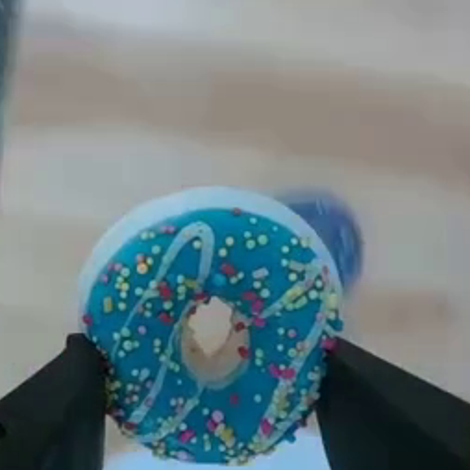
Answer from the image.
Seen from the camera, the blue donut at [211, 243] lies at a depth of 9.7 cm.
The width of the blue donut at [211, 243] is 4.3 cm.
